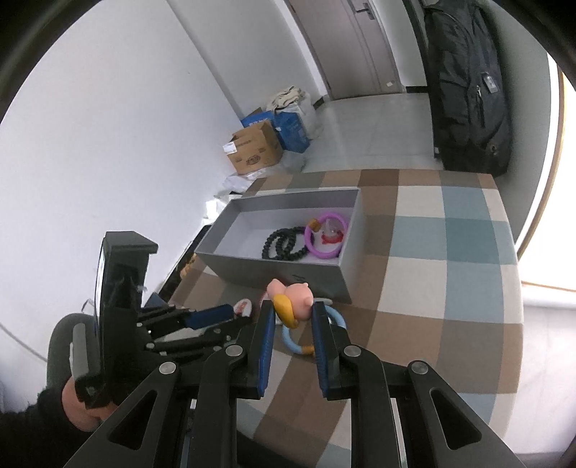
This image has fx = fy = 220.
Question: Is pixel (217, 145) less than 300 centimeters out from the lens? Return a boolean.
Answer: True

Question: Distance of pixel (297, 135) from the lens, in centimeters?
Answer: Estimated at 131.6 centimeters.

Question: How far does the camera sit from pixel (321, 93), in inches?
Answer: 81.4 inches, roughly.

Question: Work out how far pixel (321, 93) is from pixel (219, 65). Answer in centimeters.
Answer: Somewhere around 145.4 centimeters.

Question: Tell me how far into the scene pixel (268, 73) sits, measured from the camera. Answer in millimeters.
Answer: Roughly 1369 millimeters from the viewpoint.

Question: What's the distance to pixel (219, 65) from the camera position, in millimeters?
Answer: 1005 millimeters from the camera.

